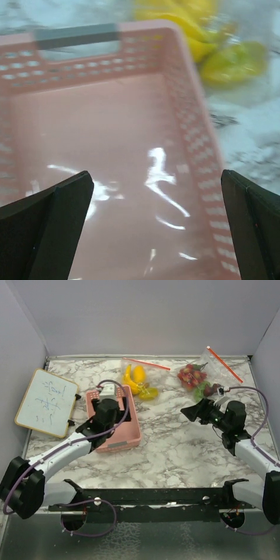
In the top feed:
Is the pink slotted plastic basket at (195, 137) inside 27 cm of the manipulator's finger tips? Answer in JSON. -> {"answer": true}
